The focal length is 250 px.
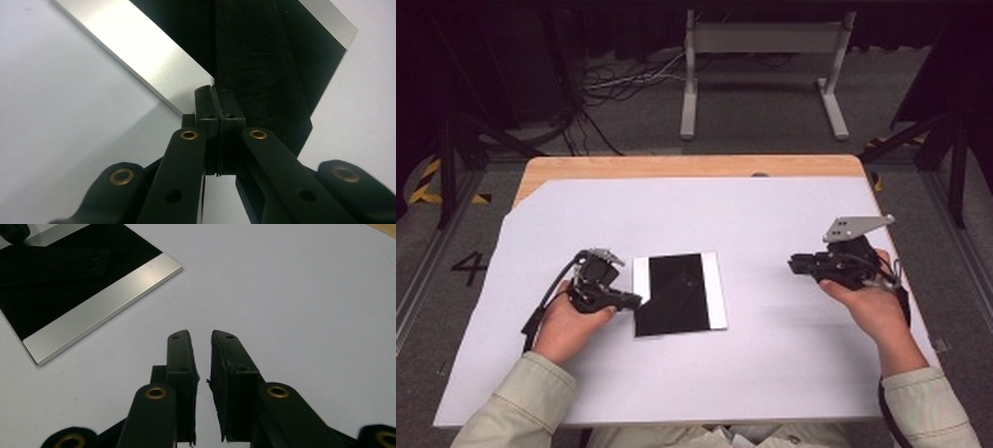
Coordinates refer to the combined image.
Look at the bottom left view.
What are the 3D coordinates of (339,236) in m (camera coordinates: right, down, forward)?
(0.157, -0.111, 0.291)

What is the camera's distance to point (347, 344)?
0.217m

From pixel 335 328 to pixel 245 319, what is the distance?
0.253 ft

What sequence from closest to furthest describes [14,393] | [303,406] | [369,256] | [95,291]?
1. [303,406]
2. [14,393]
3. [95,291]
4. [369,256]

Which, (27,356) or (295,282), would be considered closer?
(27,356)

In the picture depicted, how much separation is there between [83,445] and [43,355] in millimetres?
173

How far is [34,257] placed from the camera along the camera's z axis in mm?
250

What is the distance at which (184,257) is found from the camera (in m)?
0.263

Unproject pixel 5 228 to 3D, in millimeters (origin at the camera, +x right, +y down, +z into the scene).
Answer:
(-198, -111, 242)

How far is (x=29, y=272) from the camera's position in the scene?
0.783ft

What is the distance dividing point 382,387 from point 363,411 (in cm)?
2.6

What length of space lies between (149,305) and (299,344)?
0.133 m

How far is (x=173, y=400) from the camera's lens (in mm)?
67

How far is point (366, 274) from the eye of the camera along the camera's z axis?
0.857 ft

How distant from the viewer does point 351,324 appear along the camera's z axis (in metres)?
0.228

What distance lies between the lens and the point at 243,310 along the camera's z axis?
0.230 meters

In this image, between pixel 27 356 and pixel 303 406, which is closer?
pixel 303 406
